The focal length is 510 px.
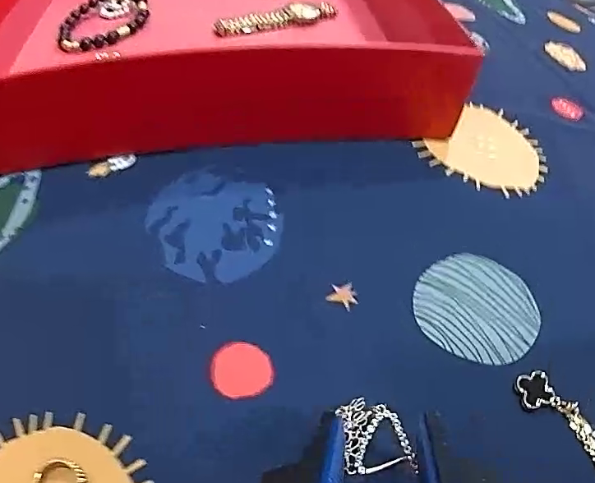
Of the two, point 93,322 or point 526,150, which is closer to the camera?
point 93,322

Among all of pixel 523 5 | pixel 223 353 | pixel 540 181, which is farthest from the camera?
pixel 523 5

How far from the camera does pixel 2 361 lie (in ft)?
0.48

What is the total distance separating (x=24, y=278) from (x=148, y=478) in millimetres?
89

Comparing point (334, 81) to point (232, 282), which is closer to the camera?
point (232, 282)

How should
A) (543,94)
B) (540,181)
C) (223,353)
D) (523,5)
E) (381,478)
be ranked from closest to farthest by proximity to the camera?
1. (381,478)
2. (223,353)
3. (540,181)
4. (543,94)
5. (523,5)

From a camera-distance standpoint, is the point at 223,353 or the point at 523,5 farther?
the point at 523,5

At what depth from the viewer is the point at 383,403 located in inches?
5.86

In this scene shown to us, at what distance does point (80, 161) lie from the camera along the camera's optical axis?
0.683ft

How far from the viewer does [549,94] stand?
0.28m

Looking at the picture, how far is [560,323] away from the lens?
17.1 cm

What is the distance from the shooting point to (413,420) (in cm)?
14.6

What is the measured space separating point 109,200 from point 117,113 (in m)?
0.04

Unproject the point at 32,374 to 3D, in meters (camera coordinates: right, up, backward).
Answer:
(-0.089, -0.040, -0.147)

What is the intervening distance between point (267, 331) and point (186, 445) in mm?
46

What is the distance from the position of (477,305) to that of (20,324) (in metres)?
0.17

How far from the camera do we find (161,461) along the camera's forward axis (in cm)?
13.3

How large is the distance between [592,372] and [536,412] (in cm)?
3.2

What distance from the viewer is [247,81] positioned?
0.19m

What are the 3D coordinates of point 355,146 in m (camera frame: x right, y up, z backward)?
(0.025, 0.043, -0.223)

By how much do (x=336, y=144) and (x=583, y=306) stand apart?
0.13 m

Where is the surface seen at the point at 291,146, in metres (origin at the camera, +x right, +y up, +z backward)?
(-0.003, 0.041, -0.219)

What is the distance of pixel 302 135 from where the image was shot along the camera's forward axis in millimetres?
218
